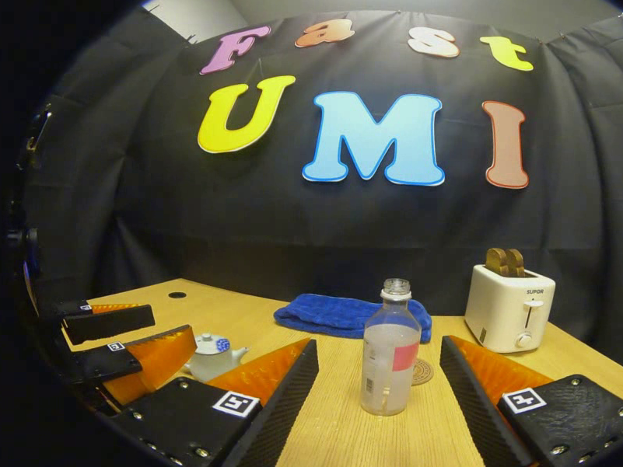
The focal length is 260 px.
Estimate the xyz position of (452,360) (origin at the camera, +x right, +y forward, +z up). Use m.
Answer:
(0.072, 0.102, -0.081)

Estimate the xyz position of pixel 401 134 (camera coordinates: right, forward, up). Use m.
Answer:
(0.221, 0.567, 0.300)

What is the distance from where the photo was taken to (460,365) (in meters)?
0.090

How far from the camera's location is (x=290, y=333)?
472 millimetres

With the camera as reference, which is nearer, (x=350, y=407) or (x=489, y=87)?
(x=350, y=407)

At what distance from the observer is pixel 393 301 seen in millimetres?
219

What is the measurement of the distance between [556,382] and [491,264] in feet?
1.505

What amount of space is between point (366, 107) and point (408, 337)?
64.9 cm

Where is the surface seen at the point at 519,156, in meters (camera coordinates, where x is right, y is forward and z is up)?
(0.571, 0.486, 0.263)

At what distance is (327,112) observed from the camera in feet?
2.018

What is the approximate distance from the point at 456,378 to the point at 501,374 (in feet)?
0.089

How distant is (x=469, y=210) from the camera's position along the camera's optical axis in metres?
0.526

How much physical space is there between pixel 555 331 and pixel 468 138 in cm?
62.8

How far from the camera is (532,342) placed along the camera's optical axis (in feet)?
0.866

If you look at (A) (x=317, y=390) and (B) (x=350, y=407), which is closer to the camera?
(B) (x=350, y=407)

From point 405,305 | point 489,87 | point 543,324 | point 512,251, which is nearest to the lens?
point 405,305

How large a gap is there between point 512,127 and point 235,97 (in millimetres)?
893

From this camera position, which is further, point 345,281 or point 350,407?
point 345,281

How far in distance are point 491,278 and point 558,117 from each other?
2.441ft

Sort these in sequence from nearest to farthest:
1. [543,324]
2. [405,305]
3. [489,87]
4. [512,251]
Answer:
1. [405,305]
2. [543,324]
3. [512,251]
4. [489,87]

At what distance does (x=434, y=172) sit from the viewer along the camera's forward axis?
545 mm

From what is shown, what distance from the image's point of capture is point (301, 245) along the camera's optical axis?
2.109 feet

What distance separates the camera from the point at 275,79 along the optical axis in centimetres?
66.4
